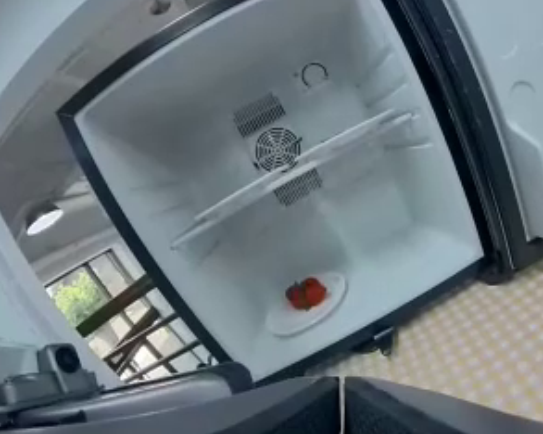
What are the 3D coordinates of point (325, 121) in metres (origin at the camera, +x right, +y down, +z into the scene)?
(0.093, -0.176, 0.496)

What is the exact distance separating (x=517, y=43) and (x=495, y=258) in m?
0.27

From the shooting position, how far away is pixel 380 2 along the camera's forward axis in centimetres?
26.9

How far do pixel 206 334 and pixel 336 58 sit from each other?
48.6 cm

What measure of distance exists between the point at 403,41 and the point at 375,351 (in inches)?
16.19

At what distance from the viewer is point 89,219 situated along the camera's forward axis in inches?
167.39

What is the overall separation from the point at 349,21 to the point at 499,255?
379 mm

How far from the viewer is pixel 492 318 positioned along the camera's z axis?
0.871ft

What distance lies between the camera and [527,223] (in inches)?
9.64

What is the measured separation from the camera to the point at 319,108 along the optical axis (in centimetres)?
49.3

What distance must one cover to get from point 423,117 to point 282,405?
1.105 feet

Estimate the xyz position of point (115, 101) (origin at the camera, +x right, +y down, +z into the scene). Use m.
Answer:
(-0.194, -0.141, 0.330)

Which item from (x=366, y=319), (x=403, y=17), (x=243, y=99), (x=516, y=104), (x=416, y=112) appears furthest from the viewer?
(x=243, y=99)

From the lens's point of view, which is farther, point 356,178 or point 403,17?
point 356,178

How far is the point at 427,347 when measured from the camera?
0.30 meters

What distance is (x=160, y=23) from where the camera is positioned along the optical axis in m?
2.66

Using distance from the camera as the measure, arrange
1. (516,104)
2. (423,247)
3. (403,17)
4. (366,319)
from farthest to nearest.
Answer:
1. (423,247)
2. (366,319)
3. (403,17)
4. (516,104)

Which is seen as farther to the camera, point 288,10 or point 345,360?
point 345,360

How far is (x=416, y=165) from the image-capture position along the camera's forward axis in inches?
15.04

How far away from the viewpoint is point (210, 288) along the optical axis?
0.40m

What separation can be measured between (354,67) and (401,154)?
0.541ft

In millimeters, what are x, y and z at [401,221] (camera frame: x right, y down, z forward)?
(253, 6, 509)

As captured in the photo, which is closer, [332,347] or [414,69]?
[414,69]
